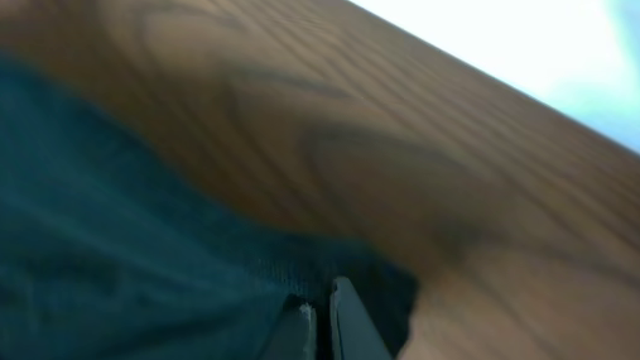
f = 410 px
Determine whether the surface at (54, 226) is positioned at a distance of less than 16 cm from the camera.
Nope
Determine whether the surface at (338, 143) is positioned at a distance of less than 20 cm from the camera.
Nope
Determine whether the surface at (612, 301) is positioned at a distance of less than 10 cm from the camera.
Nope
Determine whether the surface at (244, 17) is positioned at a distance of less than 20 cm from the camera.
Nope
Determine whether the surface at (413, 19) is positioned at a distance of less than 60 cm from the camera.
Yep
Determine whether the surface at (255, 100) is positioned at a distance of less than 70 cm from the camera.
Yep
